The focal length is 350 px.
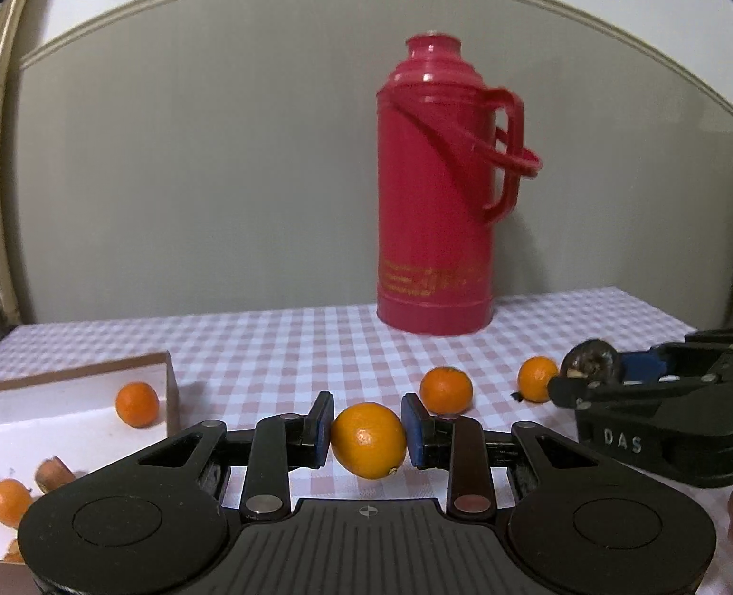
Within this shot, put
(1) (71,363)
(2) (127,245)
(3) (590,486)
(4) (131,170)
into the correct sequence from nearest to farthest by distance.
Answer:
(3) (590,486) < (1) (71,363) < (4) (131,170) < (2) (127,245)

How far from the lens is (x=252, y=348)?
38.2cm

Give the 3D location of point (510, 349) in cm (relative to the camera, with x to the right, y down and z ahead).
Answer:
(15.9, 5.7, 36.8)

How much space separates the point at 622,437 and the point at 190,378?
0.353 m

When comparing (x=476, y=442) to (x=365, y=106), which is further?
(x=365, y=106)

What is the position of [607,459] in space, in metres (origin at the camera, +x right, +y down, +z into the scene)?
(0.059, 0.039, 0.065)

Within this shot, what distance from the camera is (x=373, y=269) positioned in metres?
0.538

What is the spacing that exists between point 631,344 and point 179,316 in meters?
0.626

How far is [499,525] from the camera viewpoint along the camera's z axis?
54 mm

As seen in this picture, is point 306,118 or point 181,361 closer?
point 181,361

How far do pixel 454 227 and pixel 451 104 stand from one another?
13.5 cm

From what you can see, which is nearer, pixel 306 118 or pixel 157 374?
pixel 157 374

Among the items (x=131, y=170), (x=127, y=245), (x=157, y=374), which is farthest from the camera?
(x=127, y=245)

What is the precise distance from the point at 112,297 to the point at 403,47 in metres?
0.621

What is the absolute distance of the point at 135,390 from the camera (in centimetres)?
23.3

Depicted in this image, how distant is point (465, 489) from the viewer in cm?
6.5

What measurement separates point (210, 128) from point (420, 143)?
0.316 meters

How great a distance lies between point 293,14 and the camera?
0.403m

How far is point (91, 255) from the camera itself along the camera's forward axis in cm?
47.4

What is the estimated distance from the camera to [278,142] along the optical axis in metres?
0.466

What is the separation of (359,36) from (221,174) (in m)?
0.294

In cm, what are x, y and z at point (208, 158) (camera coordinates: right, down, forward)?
(-23.2, -20.7, 46.0)

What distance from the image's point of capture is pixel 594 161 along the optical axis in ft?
1.686
